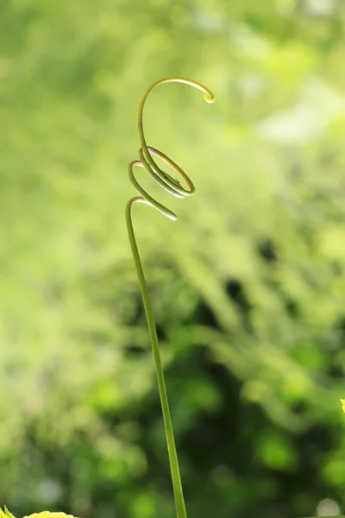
the spiral coil of tendril located at (151, 162) measured length:
3 cm
distance camera to the spiral coil of tendril located at (151, 162):
22 cm
